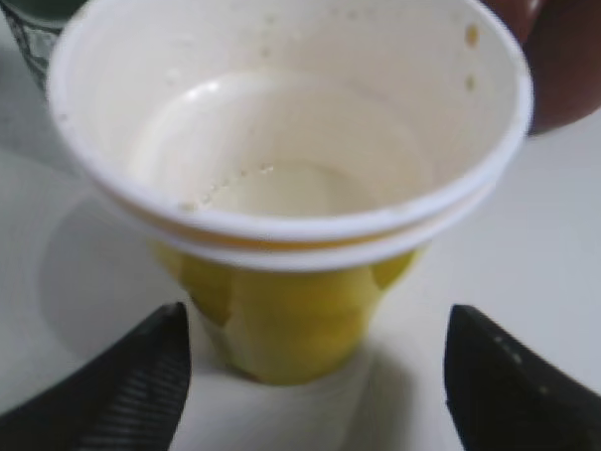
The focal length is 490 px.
- Find the depth of the point at (388, 292). Don't use digits.
- fourteen centimetres
- Find the depth of the point at (434, 46). Don't use digits.
- ten centimetres
- Find the depth of the point at (581, 255). Don't use digits.
- fifteen centimetres
- Find the depth of the point at (29, 278). Don't use digits.
- fourteen centimetres
